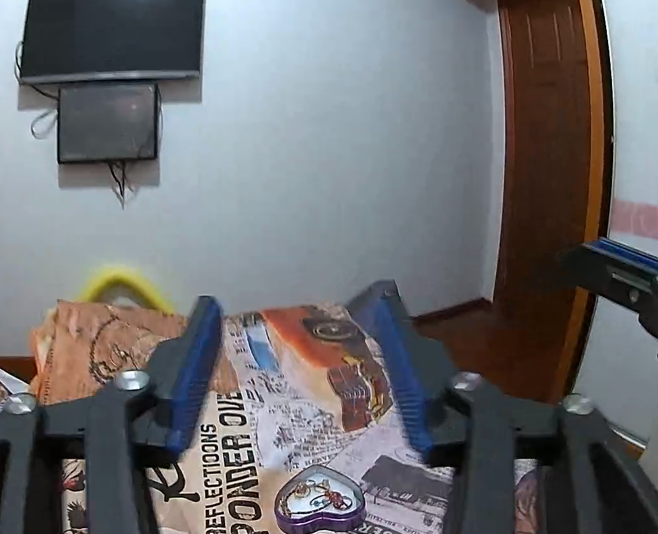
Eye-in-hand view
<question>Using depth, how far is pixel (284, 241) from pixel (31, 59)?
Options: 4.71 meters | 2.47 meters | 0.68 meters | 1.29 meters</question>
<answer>1.29 meters</answer>
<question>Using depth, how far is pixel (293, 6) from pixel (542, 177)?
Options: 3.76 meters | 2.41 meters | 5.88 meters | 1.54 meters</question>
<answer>1.54 meters</answer>
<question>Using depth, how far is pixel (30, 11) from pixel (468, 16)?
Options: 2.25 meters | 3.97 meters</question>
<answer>2.25 meters</answer>
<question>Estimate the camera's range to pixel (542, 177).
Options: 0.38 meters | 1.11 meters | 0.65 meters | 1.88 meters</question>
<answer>1.88 meters</answer>
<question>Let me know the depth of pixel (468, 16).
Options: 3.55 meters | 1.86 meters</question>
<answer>1.86 meters</answer>
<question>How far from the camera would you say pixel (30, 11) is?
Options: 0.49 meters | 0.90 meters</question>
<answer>0.90 meters</answer>
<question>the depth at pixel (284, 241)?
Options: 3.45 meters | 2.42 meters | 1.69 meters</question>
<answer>1.69 meters</answer>
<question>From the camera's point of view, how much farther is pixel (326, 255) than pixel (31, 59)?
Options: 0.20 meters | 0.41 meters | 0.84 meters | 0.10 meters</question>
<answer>0.84 meters</answer>
